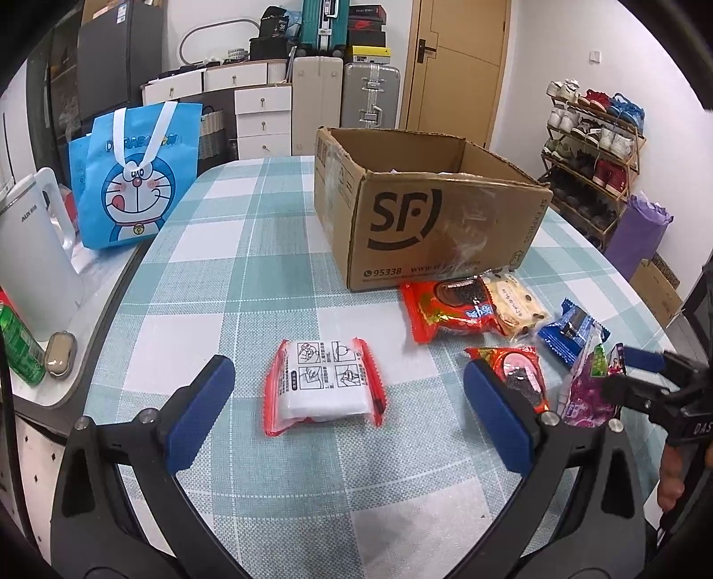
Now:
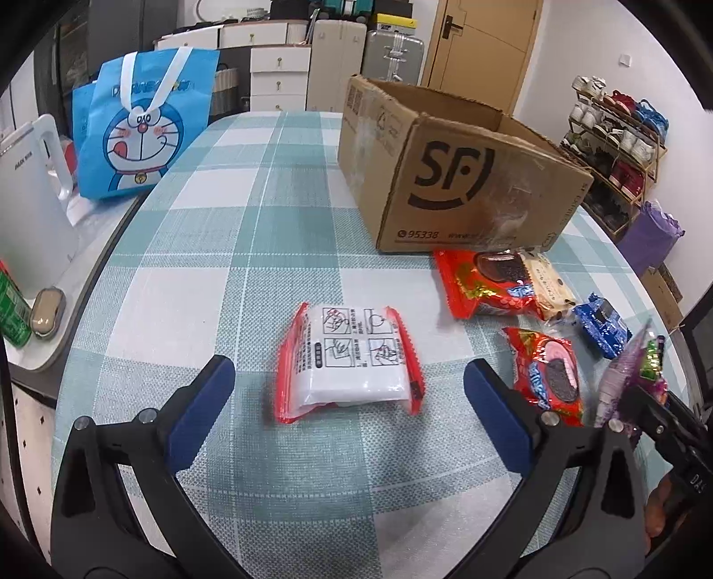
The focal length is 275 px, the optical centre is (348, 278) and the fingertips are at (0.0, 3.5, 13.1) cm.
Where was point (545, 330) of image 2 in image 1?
[512, 345]
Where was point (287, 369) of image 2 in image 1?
[272, 394]
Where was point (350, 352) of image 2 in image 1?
[320, 377]
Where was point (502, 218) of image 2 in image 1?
[462, 247]
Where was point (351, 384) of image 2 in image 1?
[321, 402]
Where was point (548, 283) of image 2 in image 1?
[515, 300]
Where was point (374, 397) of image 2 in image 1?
[341, 412]
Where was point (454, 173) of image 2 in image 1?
[406, 216]
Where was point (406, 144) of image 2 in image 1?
[358, 199]
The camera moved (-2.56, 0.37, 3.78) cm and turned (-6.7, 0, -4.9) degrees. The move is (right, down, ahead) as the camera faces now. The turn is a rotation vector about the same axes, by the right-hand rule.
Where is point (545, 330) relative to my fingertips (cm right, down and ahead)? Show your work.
In image 1: (512, 345)
Lens distortion: too large to triangulate
Depth ≈ 20.3 cm
Right of the camera ≈ 18.3 cm
Down from the camera ≈ 4.8 cm
Offset = (right, down, depth) − fingertips = (18.3, 4.8, 20.3) − (0.0, 3.5, 13.1) = (18.3, 1.3, 7.2) cm
Would the fingertips close on that exact spot? no
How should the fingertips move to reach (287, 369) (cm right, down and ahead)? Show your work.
In image 1: (272, 394)
Lens distortion: too large to triangulate
Depth ≈ 15.1 cm
Right of the camera ≈ -3.6 cm
Down from the camera ≈ 5.3 cm
Offset = (right, down, depth) − fingertips = (-3.6, 5.3, 15.1) − (0.0, 3.5, 13.1) = (-3.6, 1.8, 2.0) cm
Would the fingertips close on that exact spot? no
